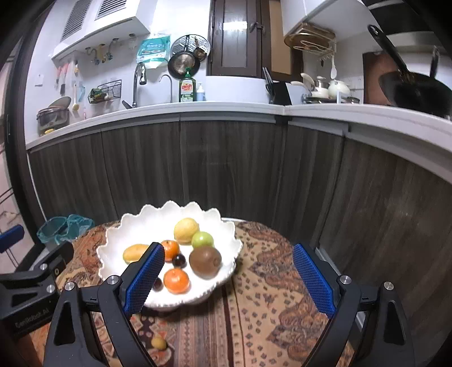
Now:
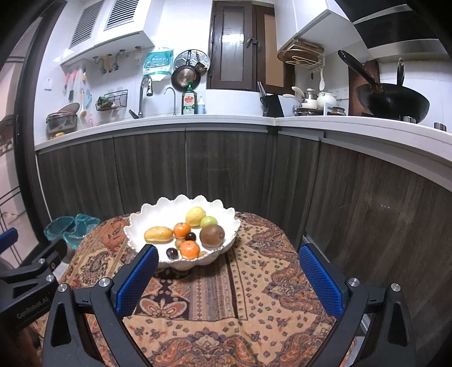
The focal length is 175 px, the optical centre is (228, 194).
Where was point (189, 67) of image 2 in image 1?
[187, 53]
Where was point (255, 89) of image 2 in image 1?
[260, 76]
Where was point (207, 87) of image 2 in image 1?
[207, 74]
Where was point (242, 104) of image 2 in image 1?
[246, 91]
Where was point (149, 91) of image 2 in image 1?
[142, 79]
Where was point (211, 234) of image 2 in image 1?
[203, 261]
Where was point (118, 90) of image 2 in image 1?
[111, 81]
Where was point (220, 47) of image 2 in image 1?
[221, 32]
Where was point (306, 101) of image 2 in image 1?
[316, 89]
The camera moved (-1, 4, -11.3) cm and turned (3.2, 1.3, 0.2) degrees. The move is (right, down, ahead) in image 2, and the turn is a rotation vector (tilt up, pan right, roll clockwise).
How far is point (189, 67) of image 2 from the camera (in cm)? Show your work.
Match in image 1: (187, 53)
Lens distortion: too large to triangulate
Depth by eye ~ 105.3 cm
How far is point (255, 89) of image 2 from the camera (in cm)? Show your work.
Match in image 1: (260, 76)
Lens distortion: too large to triangulate
Depth by eye ~ 123.1 cm
